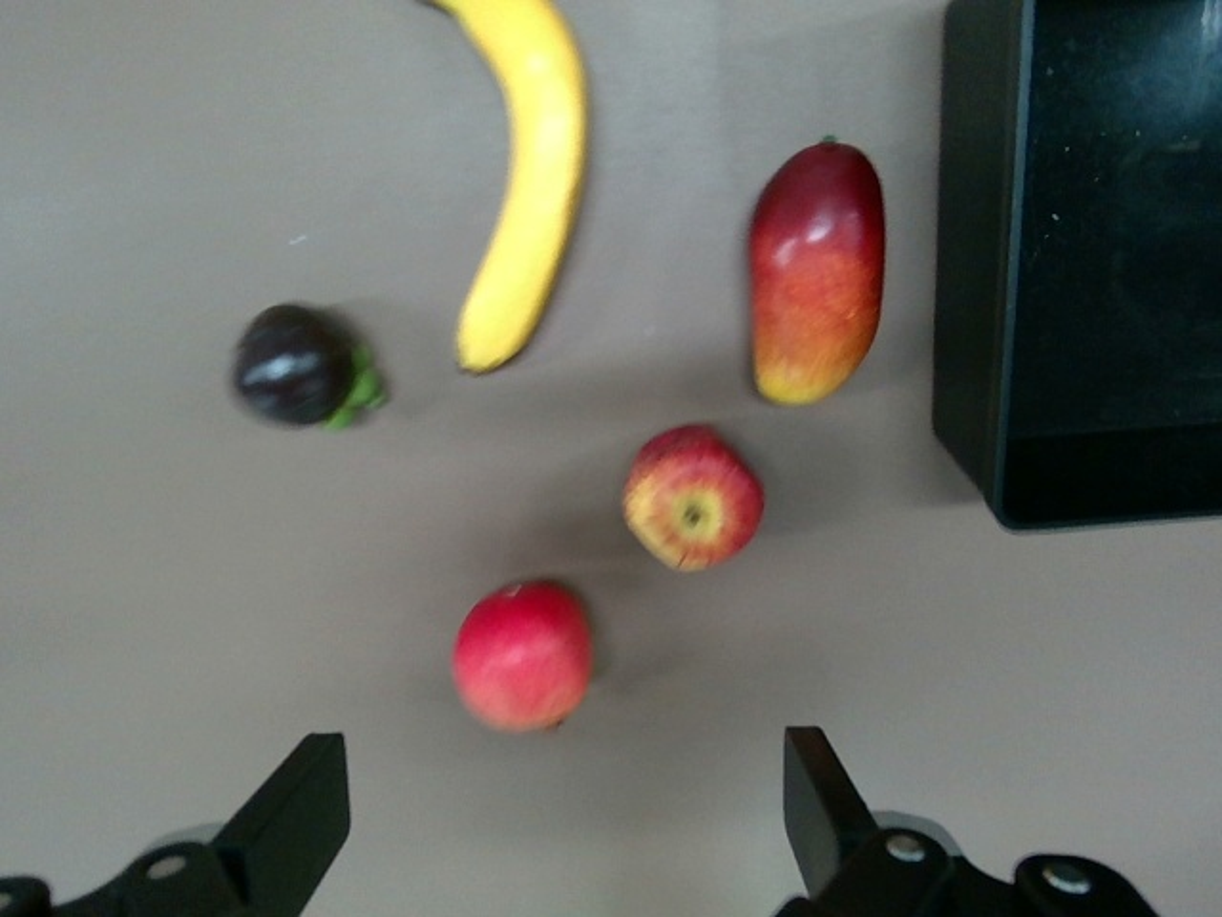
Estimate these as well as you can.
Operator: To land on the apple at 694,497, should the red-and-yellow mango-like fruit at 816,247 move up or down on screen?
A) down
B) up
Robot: A
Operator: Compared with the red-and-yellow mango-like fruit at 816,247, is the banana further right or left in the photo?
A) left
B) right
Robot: A
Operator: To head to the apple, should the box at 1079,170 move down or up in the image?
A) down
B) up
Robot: A
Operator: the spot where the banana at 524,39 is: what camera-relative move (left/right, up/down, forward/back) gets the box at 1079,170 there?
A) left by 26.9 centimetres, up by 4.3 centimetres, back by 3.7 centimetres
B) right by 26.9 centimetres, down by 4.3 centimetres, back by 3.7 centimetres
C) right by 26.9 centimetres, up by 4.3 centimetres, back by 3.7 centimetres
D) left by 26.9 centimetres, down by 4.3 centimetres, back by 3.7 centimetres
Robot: A
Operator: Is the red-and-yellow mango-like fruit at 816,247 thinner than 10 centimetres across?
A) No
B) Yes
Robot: B
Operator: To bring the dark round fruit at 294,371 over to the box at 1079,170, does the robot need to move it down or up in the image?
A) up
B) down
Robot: A
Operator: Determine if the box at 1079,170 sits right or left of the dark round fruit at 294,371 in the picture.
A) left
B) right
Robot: B
